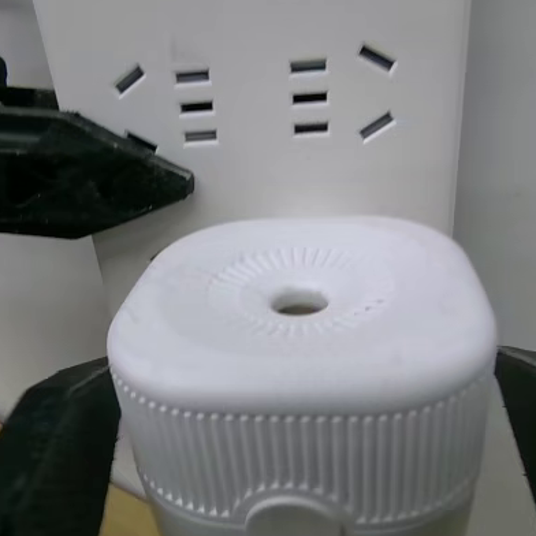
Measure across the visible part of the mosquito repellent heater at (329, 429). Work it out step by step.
Actual span ≈ 5.1 cm
Opposite edges: (126, 429), (484, 429)
Span in the image = 484 − 126 = 358 px
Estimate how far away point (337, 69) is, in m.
0.115
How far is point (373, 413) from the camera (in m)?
0.065
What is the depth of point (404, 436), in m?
0.067
